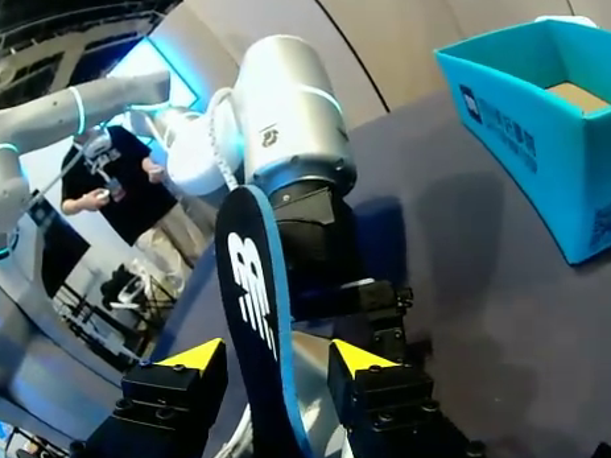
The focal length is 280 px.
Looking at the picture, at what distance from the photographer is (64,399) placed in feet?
1.290

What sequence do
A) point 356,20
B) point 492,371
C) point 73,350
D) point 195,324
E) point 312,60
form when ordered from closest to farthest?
point 492,371 < point 312,60 < point 195,324 < point 73,350 < point 356,20

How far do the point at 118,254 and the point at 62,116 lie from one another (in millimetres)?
2493

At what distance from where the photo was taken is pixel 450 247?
274 mm

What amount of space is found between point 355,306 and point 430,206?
22.3 cm

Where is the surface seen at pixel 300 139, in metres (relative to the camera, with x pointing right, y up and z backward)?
(-0.003, 0.068, -0.204)

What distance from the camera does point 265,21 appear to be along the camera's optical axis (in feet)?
4.033

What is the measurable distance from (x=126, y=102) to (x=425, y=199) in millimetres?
580

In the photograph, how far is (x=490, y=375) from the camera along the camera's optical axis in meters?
0.158

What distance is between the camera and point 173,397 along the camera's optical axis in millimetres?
67

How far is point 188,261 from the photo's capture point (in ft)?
4.761

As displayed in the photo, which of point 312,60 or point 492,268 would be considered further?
point 312,60

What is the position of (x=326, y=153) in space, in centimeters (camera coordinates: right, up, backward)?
(1.6, 5.6, -20.4)

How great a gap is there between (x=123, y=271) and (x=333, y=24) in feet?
8.042

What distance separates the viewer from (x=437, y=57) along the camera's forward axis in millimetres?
359

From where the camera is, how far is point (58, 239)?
179.1 centimetres

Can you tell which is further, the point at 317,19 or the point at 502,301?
the point at 317,19

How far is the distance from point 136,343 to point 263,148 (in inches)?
104.19

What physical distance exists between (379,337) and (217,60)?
6.480 ft

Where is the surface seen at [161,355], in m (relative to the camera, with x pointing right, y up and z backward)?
(-0.255, -0.229, -0.415)

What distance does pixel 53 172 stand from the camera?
1.693 metres

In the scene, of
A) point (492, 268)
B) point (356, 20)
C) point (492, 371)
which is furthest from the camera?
point (356, 20)

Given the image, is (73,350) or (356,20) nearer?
(73,350)
